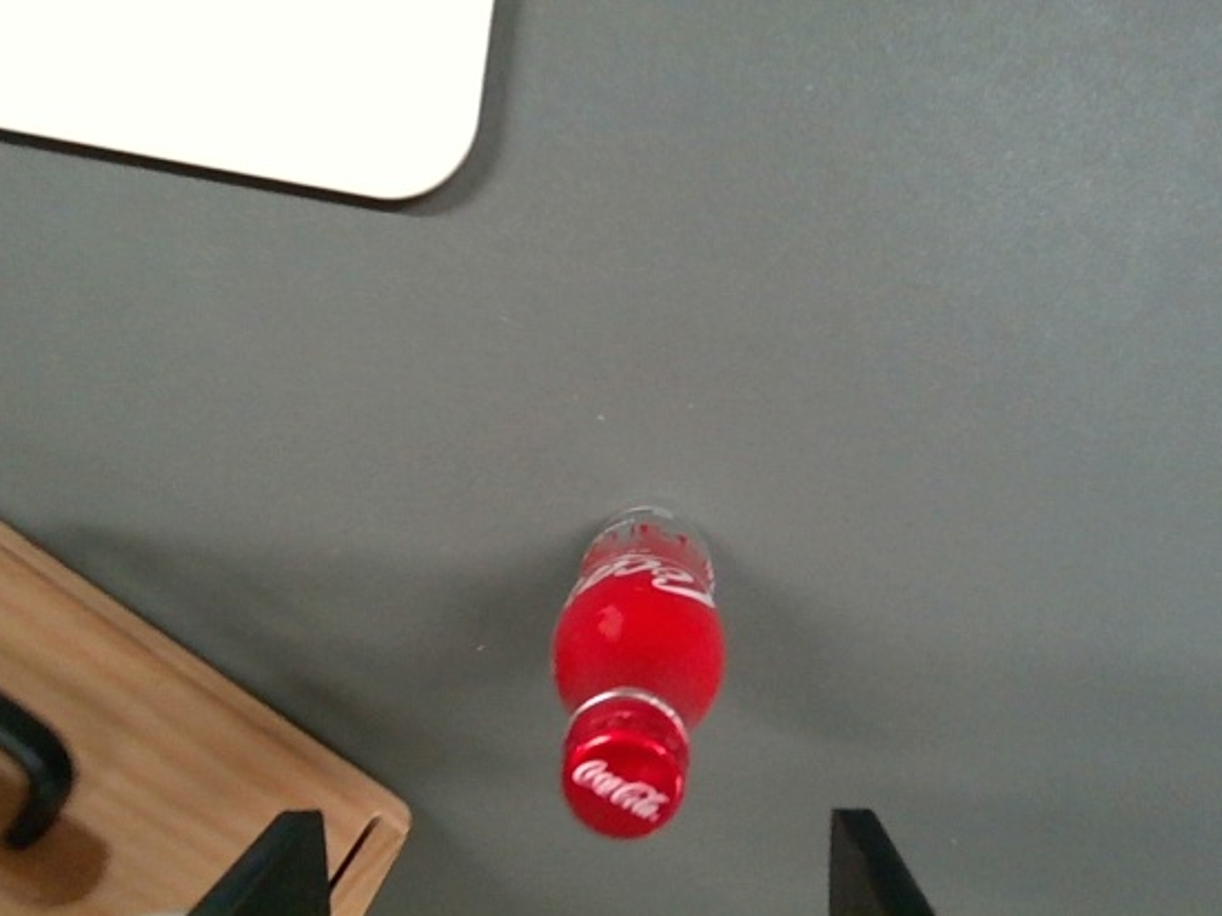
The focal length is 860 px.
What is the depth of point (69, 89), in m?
0.323
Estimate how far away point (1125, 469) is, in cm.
34.5
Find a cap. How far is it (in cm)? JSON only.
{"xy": [624, 748], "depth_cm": 18.3}
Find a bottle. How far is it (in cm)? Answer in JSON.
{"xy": [639, 644], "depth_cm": 22.9}
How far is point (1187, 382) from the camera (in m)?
0.337
